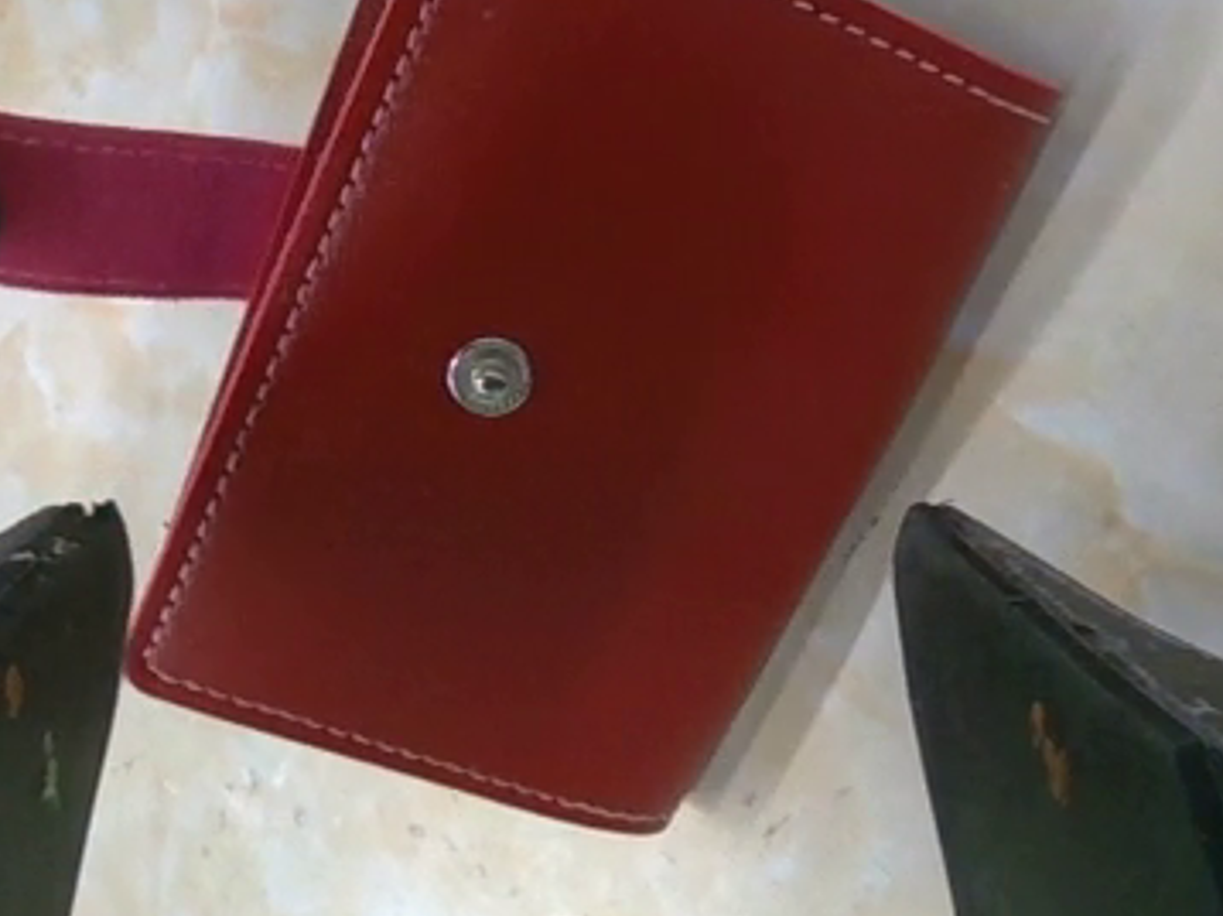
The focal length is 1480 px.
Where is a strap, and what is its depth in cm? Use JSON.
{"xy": [117, 210], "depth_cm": 16.7}
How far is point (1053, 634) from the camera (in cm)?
10.7
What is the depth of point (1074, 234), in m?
0.17
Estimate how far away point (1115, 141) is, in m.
0.16
